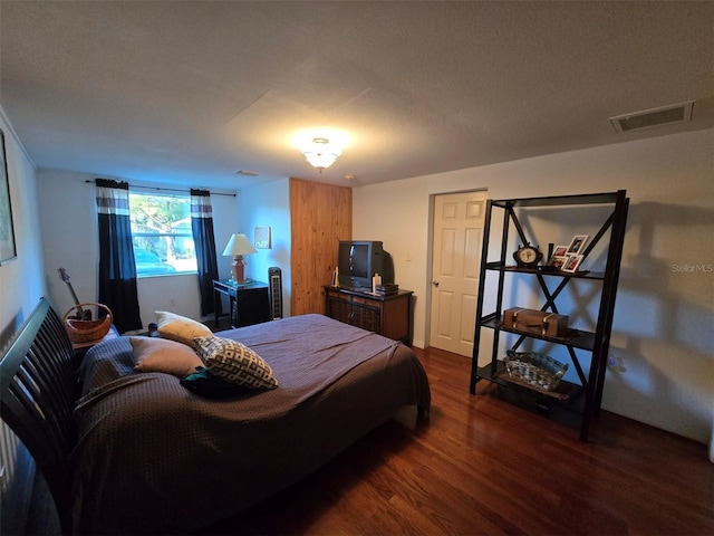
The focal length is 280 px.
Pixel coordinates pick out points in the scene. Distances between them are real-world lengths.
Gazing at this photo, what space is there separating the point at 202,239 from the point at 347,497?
4158 mm

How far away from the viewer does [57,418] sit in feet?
3.91

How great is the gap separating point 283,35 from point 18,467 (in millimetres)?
2513

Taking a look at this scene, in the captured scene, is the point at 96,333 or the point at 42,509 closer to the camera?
the point at 42,509

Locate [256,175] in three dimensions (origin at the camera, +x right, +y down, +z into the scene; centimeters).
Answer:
(-128, -117, 360)

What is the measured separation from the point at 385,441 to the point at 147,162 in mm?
3491

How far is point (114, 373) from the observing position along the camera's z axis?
1.47 metres

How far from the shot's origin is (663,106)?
161 cm

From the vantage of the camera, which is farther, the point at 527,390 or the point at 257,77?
the point at 527,390

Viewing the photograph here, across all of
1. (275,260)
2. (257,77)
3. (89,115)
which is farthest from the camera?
(275,260)

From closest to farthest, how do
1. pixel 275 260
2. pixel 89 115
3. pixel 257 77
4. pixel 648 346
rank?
pixel 257 77 < pixel 89 115 < pixel 648 346 < pixel 275 260

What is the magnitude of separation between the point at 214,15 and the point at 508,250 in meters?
2.94

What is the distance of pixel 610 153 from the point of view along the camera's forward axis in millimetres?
2314

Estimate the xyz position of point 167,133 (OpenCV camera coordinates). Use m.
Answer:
(-1.40, -1.00, 2.11)

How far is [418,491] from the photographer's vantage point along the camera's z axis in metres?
1.62

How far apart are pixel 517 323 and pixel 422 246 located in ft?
5.00

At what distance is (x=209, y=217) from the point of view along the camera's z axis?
4.52 meters

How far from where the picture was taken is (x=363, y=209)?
14.0ft

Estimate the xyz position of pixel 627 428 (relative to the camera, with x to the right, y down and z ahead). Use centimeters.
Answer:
(211, 125, 221)

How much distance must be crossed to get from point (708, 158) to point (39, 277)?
18.9 feet

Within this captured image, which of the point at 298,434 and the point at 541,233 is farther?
the point at 541,233

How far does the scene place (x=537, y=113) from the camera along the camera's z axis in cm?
174

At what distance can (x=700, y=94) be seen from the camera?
4.84 feet
